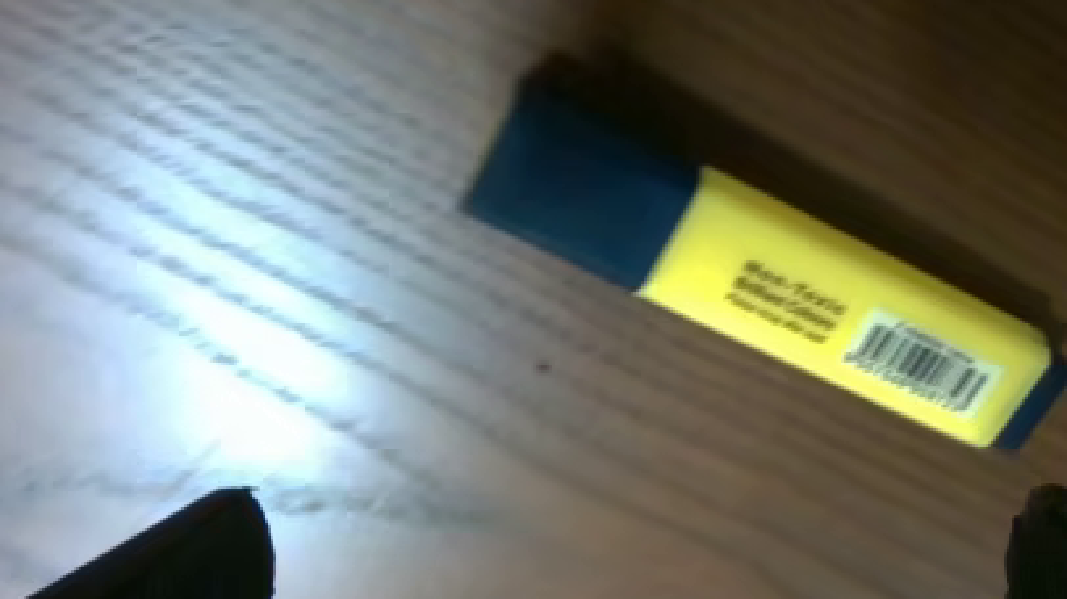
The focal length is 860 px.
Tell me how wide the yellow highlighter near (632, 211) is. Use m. Probably around 0.024 meters.
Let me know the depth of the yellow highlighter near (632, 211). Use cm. It's 13.9 centimeters away.
